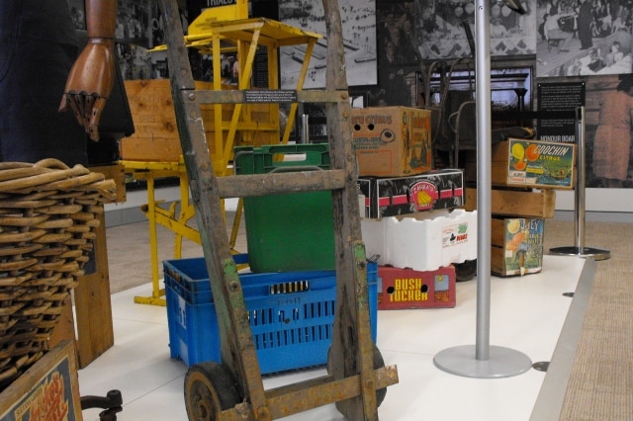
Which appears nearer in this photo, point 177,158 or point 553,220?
point 177,158

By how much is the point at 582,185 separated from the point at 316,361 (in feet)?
9.45

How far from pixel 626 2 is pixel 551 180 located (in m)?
3.03

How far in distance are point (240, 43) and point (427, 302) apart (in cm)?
190

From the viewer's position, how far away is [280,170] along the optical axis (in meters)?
2.15

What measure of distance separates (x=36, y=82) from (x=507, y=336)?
1.94 m

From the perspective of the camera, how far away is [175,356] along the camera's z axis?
2.43 m

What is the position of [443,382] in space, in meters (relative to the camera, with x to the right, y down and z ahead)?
(0.41, 0.56, 2.12)

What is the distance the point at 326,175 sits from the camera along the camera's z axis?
1.69 metres

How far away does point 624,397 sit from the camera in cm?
198

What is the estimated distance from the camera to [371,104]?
6895 mm

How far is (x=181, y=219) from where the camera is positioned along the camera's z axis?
132 inches

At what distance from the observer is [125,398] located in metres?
2.09

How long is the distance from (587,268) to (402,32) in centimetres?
363

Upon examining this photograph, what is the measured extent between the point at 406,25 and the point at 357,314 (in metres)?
5.47

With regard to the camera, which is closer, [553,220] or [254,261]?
[254,261]

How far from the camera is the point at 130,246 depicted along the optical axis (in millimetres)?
5227

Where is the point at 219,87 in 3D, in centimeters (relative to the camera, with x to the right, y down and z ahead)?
(-51, -65, 343)

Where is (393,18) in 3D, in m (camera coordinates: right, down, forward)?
(0.79, -1.97, 6.70)

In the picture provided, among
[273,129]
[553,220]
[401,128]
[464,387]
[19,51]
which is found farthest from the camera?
[553,220]

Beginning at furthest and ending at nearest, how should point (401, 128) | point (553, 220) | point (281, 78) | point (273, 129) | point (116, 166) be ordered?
point (281, 78) → point (553, 220) → point (273, 129) → point (401, 128) → point (116, 166)

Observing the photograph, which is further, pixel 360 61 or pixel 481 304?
pixel 360 61

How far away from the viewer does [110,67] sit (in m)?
1.46
